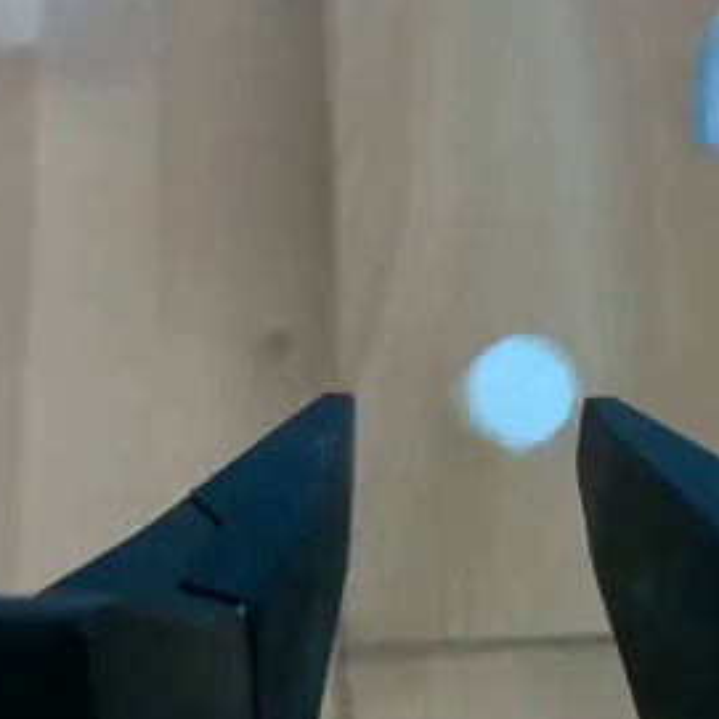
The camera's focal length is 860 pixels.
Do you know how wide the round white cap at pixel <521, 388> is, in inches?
1.2 in
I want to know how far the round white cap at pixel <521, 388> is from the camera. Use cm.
22.7 cm
